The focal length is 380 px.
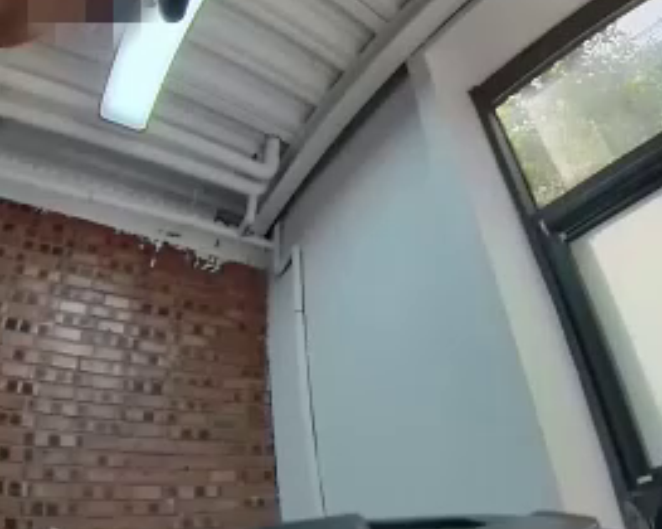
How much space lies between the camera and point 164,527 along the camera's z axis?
129.6cm

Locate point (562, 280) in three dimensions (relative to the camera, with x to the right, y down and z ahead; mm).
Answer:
(633, 24, 936)

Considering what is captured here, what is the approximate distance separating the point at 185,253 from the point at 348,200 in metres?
0.925

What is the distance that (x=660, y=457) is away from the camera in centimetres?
59.1

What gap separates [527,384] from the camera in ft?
2.161

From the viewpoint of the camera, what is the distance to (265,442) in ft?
5.576

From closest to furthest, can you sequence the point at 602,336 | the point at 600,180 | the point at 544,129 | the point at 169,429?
the point at 602,336 → the point at 600,180 → the point at 544,129 → the point at 169,429

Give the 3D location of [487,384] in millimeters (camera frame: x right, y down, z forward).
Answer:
(343, 268, 786)

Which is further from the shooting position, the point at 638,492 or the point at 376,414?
the point at 376,414

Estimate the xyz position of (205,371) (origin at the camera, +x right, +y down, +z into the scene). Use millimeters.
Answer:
(-585, 456, 1770)

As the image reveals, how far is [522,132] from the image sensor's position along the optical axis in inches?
53.14

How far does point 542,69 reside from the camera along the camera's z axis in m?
1.342

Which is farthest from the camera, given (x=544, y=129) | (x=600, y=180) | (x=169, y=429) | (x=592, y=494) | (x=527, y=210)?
(x=169, y=429)

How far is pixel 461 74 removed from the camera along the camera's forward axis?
1.555 metres

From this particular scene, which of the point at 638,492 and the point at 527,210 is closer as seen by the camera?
the point at 638,492

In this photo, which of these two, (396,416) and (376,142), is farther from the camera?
(376,142)

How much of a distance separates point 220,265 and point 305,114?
0.878 m

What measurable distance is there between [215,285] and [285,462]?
3.095 ft

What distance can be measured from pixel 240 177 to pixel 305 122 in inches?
16.93

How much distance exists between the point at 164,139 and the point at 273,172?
51.8 cm

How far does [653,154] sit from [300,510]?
174.8cm

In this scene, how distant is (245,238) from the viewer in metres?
2.125

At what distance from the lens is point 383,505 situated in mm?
979
